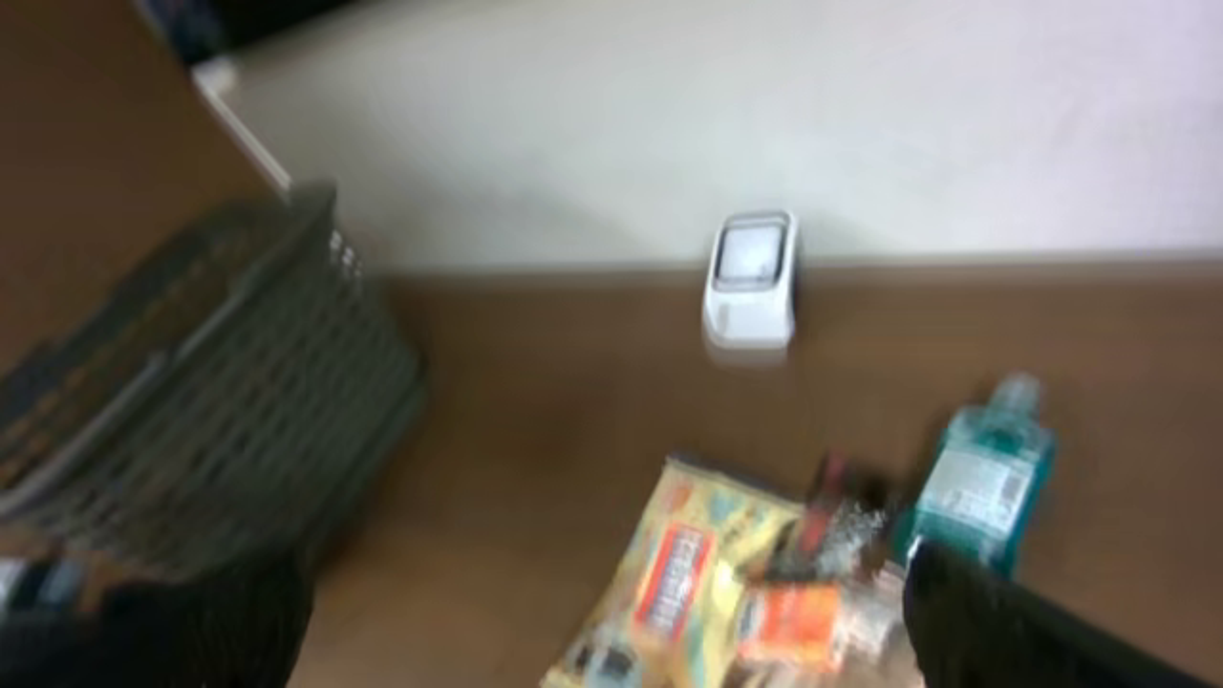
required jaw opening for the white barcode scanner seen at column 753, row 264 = 8.9 centimetres
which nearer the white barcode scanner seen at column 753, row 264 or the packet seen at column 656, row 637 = the packet
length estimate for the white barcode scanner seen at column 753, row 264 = 15.0 centimetres
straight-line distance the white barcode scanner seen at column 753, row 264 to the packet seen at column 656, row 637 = 37.1 centimetres
